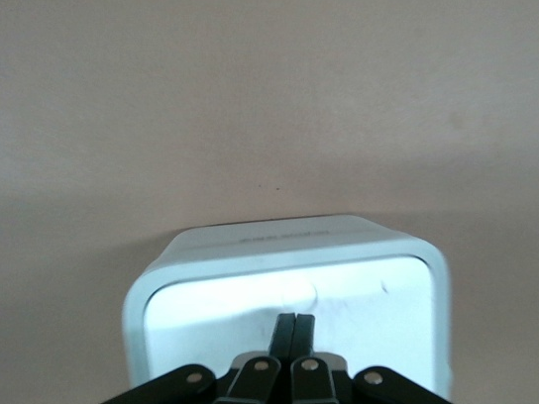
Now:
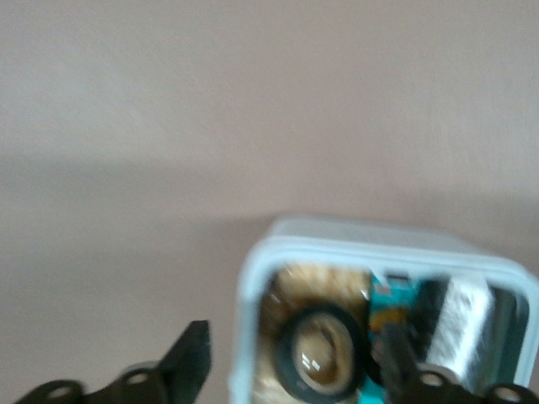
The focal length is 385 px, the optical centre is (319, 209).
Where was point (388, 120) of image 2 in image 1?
[273, 106]
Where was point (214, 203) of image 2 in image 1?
[96, 229]
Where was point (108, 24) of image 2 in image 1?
out of view
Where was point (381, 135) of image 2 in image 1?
[269, 123]
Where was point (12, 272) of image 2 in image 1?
out of view
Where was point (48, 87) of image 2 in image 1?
out of view
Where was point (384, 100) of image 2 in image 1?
[265, 86]
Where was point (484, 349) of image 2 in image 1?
moved
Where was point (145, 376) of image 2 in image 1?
on the gripper
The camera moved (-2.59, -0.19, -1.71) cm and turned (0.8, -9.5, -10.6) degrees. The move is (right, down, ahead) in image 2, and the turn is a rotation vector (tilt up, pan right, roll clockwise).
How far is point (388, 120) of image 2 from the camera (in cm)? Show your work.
Match in image 1: (273, 106)
Lens distortion: small
With the camera's turn undone = (273, 106) rotated by (-0.8, 9.5, 10.6) degrees = (356, 111)
Parallax in x = 356 − 388 = -32 px
Pixels from centre = 356 − 319 = 37 px
Depth = (focal length × move right − pixels from centre × move ahead) ÷ parallax = (385 × (-2.59) − 37 × (-1.71)) ÷ (-32) = (-997.15 − (-63.27)) ÷ (-32) = -933.88 ÷ (-32) = 29.2 cm
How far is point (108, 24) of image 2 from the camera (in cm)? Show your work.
Match in image 1: out of view, so can't triangulate
Depth by eye ≈ 27.7 cm
